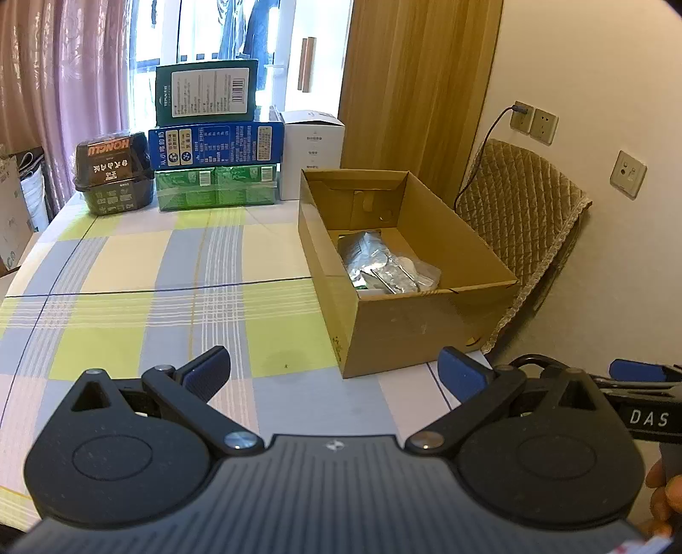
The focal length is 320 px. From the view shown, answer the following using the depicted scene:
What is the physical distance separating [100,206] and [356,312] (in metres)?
0.626

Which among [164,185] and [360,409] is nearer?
[360,409]

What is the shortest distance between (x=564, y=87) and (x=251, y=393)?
0.965m

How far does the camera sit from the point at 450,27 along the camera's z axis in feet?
2.214

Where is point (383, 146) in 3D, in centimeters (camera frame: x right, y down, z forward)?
(14.2, -36.9, 87.9)

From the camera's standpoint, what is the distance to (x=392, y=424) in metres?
0.318

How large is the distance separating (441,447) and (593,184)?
2.735 ft

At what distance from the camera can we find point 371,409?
0.333m

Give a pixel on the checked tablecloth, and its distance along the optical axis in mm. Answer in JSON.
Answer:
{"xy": [127, 264], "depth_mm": 470}

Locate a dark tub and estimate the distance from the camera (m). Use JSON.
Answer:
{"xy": [113, 174], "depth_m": 0.521}

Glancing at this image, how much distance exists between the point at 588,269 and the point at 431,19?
2.609 feet

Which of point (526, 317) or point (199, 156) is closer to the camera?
point (199, 156)

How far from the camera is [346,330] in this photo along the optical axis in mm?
330

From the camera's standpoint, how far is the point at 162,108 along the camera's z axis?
483mm

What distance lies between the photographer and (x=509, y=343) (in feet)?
2.960

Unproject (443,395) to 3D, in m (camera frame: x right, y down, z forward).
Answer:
(0.132, 0.150, 0.352)

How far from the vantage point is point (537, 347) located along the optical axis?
792mm

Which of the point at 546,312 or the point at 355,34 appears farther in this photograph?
the point at 546,312

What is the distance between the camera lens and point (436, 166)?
977 millimetres
